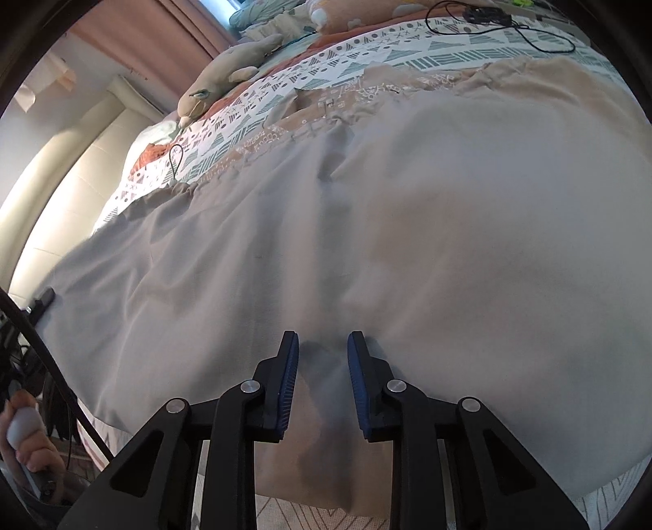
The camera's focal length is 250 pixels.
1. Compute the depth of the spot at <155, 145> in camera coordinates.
The depth at the spot at <155, 145> is 0.928 m.
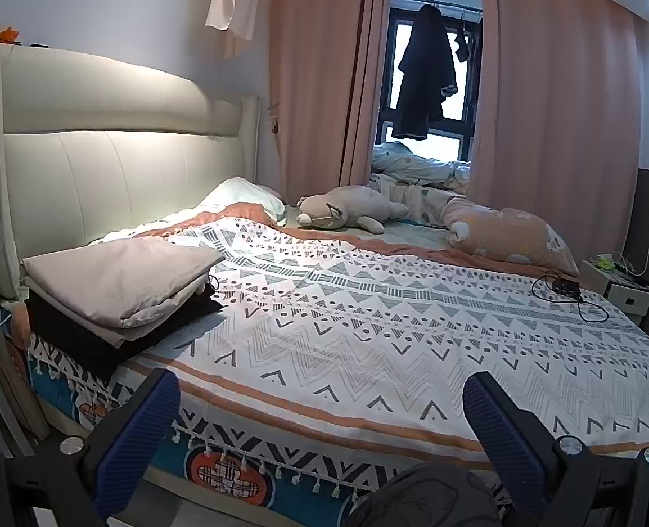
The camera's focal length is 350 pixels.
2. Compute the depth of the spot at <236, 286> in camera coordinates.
The depth at the spot at <236, 286> is 0.811 m.
